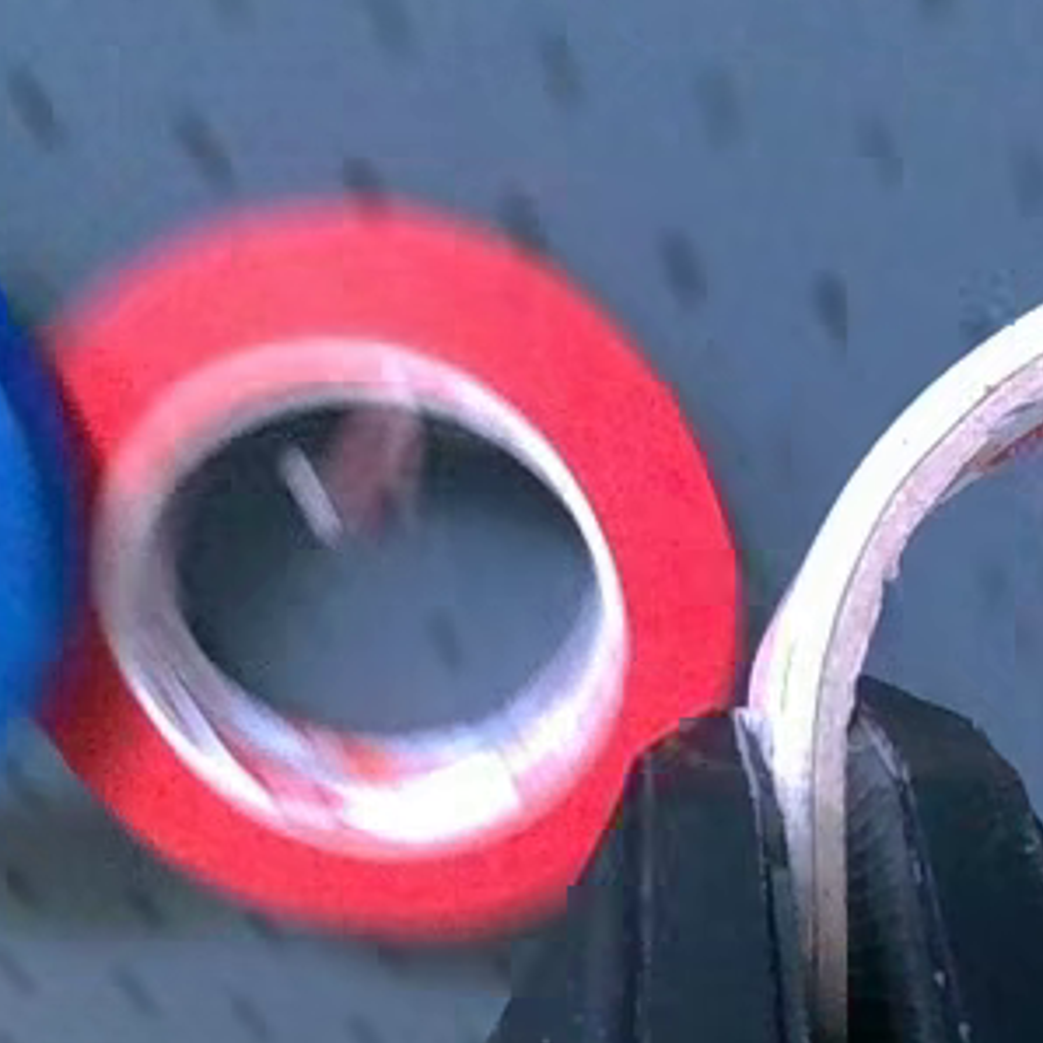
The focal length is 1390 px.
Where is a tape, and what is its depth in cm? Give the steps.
Pixel: (155, 362)
Endpoints: (94, 571), (738, 577)
Size in the image = sqrt((738 - 94)^2 + (577 - 571)^2) = 644 px
True size: about 9.3 cm
Depth = focal length * true size / size in the image = 1390 * 9.3 / 644 = 20.1 cm
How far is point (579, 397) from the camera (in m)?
0.199
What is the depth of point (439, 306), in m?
0.195
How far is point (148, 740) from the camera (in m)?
0.210
